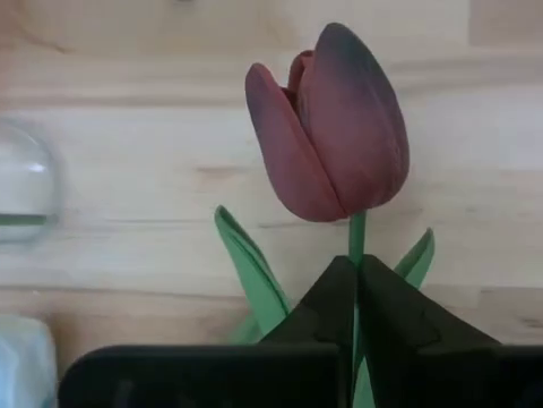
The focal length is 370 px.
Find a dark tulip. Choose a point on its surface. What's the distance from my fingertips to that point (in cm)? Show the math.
Where the fingertips would meet: pixel (354, 268), depth ≈ 10.9 cm
Dark tulip: pixel (329, 125), depth ≈ 9.5 cm
Ahead = object depth − fingertip depth = 9.5 − 10.9 = -1.4 cm
Right of the fingertips ≈ -0.8 cm
Down from the fingertips ≈ -3.9 cm
Distance = √(ahead² + right² + down²) = √((-1.4)² + (-0.8)² + (-3.9)²) = 4.2 cm
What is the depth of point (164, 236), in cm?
15.4
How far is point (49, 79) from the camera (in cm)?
15.6
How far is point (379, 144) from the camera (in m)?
0.095
